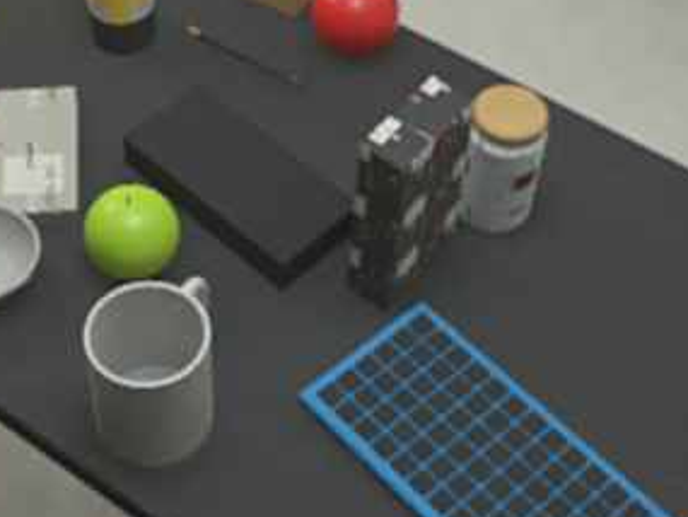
Query: How far from the camera would you say the mug @ (x=150, y=349) is? A rough figure will do.
Result: about 42 inches
Query: At what distance from the camera does the jar @ (x=503, y=158) appear? A rough figure will do.
Result: about 44 inches
Query: Calculate the distance from the mug @ (x=150, y=349) to the jar @ (x=503, y=158). A rough figure will do.
Result: about 12 inches
